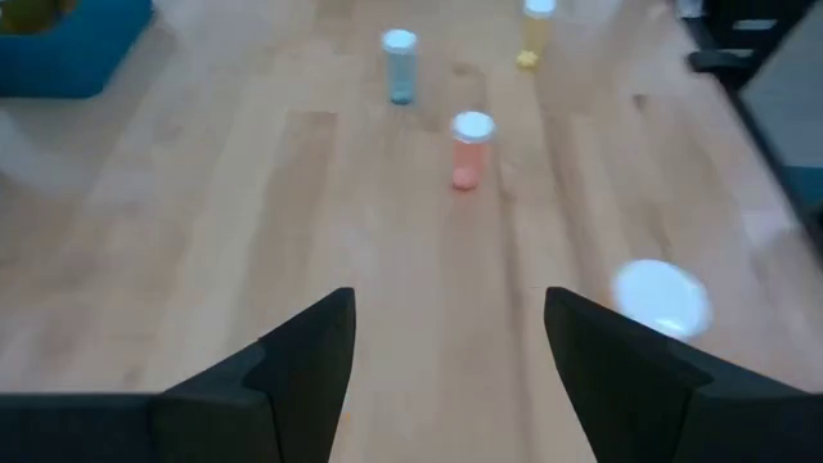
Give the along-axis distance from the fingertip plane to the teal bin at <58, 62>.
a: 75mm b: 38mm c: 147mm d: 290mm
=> d
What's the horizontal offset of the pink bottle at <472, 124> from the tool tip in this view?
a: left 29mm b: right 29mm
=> b
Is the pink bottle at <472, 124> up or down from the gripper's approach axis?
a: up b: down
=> a
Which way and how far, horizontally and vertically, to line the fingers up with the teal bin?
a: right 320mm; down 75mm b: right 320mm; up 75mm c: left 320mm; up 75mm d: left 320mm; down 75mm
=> c
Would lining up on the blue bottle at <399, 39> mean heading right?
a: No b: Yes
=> a
